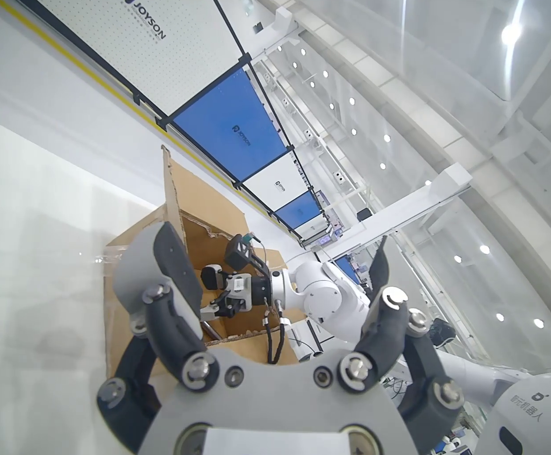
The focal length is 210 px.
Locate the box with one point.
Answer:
(186, 233)

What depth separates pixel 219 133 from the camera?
264.5 cm

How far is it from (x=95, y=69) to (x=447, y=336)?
367.6 cm

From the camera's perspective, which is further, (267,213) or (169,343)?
(267,213)

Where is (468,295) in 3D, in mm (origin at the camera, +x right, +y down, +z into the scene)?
(5579, 1981, 5715)

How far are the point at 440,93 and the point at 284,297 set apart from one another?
20.927 feet

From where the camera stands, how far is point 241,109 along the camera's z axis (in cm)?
250.6

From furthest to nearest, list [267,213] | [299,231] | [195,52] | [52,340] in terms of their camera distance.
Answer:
[299,231] → [267,213] → [195,52] → [52,340]

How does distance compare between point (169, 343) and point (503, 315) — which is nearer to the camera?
point (169, 343)

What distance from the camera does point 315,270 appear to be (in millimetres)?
415

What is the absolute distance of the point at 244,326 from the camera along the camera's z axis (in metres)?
0.54

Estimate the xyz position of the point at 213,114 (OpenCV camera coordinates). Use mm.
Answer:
(-719, -1310, 2422)

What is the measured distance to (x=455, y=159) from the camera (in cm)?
448.1

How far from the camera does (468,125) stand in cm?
426.2

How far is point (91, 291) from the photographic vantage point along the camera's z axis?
335mm

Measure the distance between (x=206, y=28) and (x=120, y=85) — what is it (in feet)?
3.14

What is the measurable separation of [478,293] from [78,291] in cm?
815.5

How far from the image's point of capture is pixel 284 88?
719.8 cm
